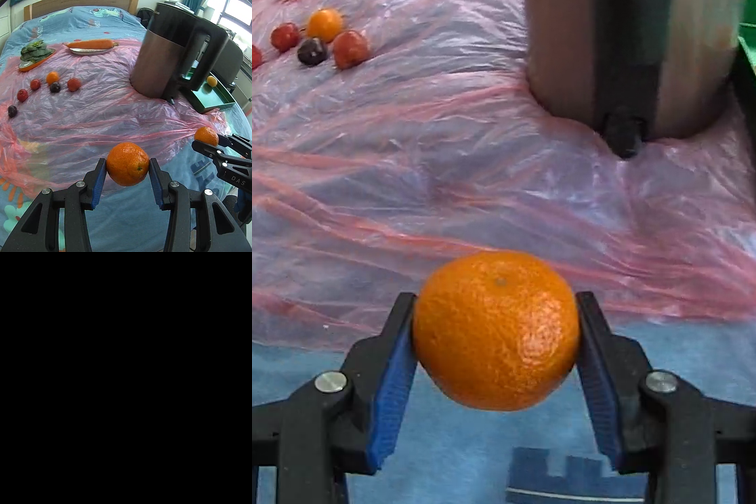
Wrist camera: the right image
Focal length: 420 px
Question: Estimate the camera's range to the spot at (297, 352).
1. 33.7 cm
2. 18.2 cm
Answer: 2.

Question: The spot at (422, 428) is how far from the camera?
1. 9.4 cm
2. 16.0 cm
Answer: 2.

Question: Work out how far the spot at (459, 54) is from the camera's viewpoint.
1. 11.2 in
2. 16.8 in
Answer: 1.

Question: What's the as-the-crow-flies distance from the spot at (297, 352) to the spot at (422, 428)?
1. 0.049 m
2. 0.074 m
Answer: 2.

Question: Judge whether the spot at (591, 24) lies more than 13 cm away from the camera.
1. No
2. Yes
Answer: 2.

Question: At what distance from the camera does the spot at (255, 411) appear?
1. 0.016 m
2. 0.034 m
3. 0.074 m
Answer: 3.

